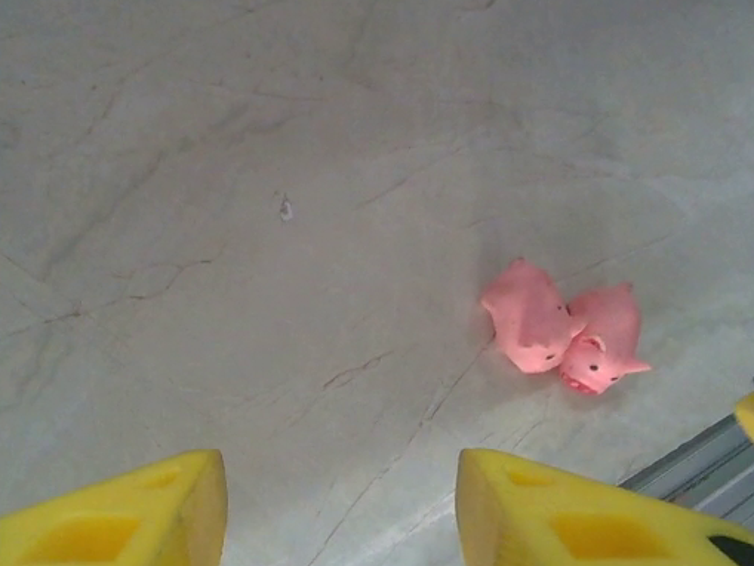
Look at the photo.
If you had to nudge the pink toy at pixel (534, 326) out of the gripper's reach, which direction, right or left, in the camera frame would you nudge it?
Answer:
right
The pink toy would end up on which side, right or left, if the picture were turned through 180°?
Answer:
left
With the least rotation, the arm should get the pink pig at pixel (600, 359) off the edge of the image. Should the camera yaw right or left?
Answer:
left
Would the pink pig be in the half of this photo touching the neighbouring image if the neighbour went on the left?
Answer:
no
